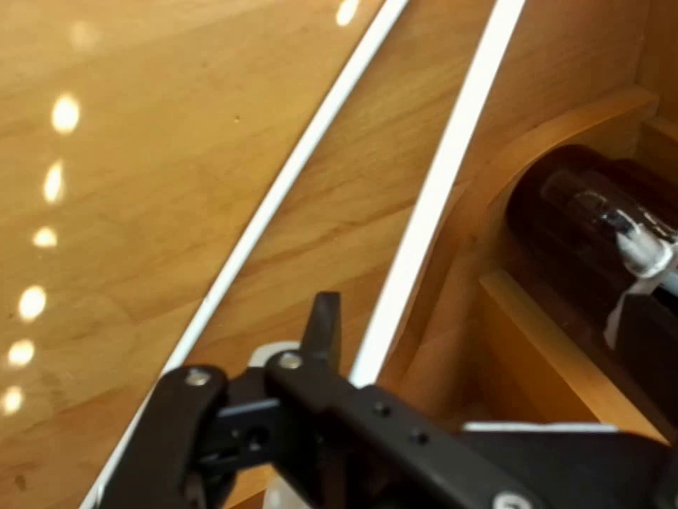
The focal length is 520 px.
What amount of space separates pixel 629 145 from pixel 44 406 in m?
0.322

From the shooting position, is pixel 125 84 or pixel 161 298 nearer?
pixel 125 84

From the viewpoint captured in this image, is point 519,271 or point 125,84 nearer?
point 125,84

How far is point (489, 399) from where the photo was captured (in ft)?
1.198

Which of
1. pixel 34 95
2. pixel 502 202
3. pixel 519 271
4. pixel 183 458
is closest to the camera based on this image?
pixel 183 458

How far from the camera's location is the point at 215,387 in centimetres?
10.7

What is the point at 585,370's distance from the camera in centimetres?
24.1

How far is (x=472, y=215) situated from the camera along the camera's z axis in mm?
264

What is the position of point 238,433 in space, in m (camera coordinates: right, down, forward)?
(-0.022, 0.039, 0.114)

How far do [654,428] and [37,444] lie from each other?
28.6 cm

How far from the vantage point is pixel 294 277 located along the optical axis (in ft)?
0.855

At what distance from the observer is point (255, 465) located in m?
0.118

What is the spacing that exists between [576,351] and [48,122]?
241 millimetres

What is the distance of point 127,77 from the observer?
177mm

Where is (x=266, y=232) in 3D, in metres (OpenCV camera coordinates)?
(-0.032, -0.010, 0.238)

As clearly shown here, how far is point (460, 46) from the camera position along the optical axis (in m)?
0.217

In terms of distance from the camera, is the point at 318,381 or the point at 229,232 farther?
the point at 229,232

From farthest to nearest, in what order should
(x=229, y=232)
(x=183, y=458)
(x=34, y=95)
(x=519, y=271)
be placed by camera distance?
1. (x=519, y=271)
2. (x=229, y=232)
3. (x=34, y=95)
4. (x=183, y=458)

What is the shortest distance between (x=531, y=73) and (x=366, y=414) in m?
0.208

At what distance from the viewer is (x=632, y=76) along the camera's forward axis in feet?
0.878

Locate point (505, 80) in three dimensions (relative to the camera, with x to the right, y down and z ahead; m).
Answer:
(0.078, -0.081, 0.237)

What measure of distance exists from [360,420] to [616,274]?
0.154 meters

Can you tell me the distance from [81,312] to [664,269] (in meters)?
0.233
